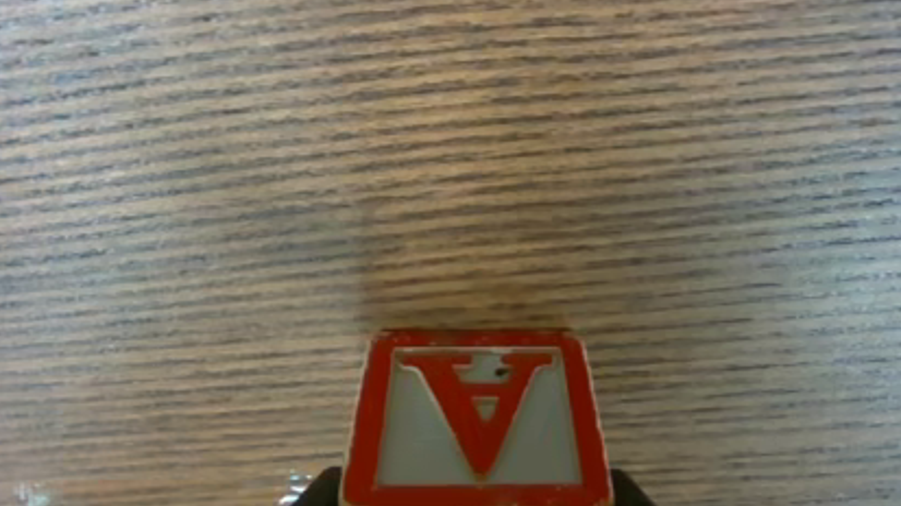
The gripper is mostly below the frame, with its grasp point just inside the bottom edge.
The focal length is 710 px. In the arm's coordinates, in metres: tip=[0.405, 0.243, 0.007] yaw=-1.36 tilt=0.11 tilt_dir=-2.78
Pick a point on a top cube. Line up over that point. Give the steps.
Top cube: at (474, 432)
Going straight down, the gripper lands at: (472, 408)
Offset right in the image: about 0.000 m
Offset up in the image: about 0.017 m (measured parallel to the ground, though from here the point appears below the landing spot)
Image right, in the arm's axes = (cos(yaw), sin(yaw)) = (cos(-1.36), sin(-1.36)) = (0.209, -0.978)
Image up, in the arm's axes = (-sin(yaw), cos(yaw)) = (0.978, 0.209)
Move = offset right * image right + offset up * image up = 0.000 * (0.209, -0.978) + 0.017 * (0.978, 0.209) = (0.017, 0.004) m
New position = tip + move = (0.405, 0.243) + (0.017, 0.004) = (0.422, 0.247) m
Distance to move = sqrt(0.017^2 + 0.004^2) = 0.017 m
Lined up to begin with (within 0.02 m)? 0.017 < 0.02, so yes
